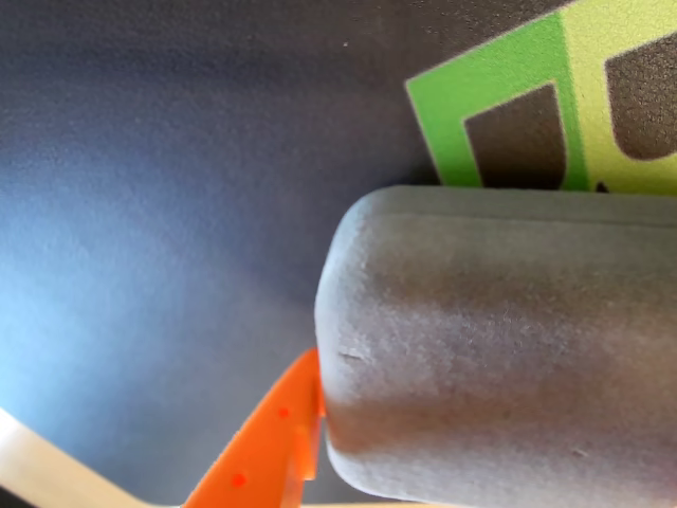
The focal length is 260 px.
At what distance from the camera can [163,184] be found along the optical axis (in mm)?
127

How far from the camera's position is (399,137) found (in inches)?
4.09

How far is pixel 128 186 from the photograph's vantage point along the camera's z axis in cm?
13.0

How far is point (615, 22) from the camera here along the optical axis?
79 millimetres

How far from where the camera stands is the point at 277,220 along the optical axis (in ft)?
0.422

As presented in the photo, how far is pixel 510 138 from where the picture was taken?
9.9 cm

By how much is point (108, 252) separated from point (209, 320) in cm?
7.0

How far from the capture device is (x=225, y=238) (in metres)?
0.137

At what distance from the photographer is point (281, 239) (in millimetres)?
133

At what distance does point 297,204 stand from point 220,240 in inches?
1.90

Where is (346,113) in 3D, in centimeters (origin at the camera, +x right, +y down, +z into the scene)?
(0.6, -5.5, 10.3)

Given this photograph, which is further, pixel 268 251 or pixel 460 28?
pixel 268 251

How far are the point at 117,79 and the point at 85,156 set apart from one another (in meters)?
0.044

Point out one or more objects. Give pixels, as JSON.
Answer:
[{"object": "usb block", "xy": [498, 348]}]

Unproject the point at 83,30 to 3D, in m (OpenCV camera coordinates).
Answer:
(-0.100, -0.090, 0.101)

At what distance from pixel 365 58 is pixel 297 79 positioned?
1.03 inches

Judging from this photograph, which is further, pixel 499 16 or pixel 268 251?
pixel 268 251
